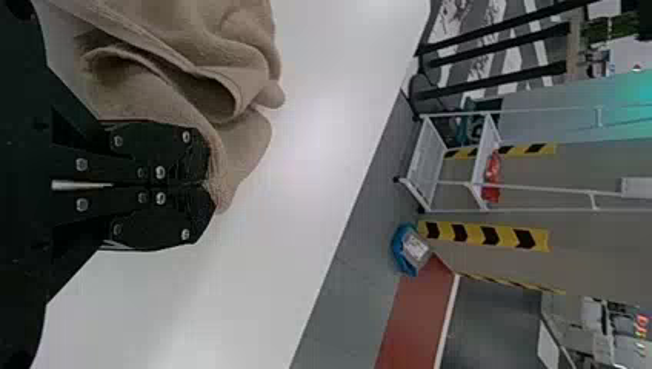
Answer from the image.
Estimate how far from the lens the spot at pixel (342, 37) is. (Unit: m) No need to be exact.
Answer: The camera is separated from the spot at pixel (342, 37) by 0.6 m.
Let me know the depth of the spot at pixel (415, 246). (Unit: m) No need to be exact.
Answer: The distance from the camera to the spot at pixel (415, 246) is 2.1 m.
closest to cam between the spot at pixel (562, 214) and the spot at pixel (617, 93)?
Answer: Looking at the spot at pixel (562, 214) and the spot at pixel (617, 93), what sits nearer the lens is the spot at pixel (562, 214).
Which one is more distant from the lens: the spot at pixel (366, 216) or the spot at pixel (482, 96)?
Answer: Of the spot at pixel (366, 216) and the spot at pixel (482, 96), the more distant from the viewpoint is the spot at pixel (482, 96).
